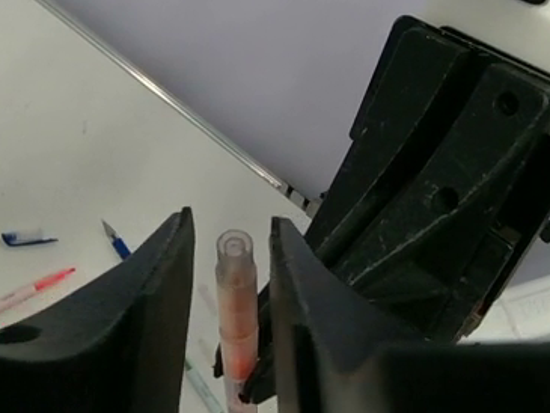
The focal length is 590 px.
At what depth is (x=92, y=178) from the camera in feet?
2.024

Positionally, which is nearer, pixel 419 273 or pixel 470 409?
pixel 470 409

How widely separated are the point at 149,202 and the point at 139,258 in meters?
0.547

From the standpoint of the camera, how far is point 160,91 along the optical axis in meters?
0.756

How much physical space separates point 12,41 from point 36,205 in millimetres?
217

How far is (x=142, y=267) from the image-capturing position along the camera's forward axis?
108mm

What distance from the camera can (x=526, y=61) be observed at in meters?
0.186

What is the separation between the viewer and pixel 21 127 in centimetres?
59.6

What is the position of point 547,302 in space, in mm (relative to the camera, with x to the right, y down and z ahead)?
(230, 80, 512)

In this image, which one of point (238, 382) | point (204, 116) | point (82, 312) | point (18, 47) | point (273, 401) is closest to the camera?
point (82, 312)

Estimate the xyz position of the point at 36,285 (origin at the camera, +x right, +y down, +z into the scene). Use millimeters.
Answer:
(-211, 70, 520)

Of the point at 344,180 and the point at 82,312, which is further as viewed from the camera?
the point at 344,180

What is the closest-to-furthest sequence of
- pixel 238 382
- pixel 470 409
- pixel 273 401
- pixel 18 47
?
pixel 470 409
pixel 238 382
pixel 273 401
pixel 18 47

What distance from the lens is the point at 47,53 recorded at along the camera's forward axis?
26.38 inches

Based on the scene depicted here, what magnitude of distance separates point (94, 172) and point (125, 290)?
0.555 metres

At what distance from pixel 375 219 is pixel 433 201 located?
0.018 m

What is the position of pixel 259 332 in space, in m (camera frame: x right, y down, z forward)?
(-0.004, 0.036, 0.173)

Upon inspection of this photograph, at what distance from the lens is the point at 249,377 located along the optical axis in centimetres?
17.1

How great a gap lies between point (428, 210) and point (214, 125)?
67.2 cm

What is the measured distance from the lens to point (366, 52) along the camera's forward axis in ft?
2.303

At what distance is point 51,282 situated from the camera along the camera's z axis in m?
0.532

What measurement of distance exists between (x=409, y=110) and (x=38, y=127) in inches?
20.38

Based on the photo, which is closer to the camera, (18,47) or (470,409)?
(470,409)
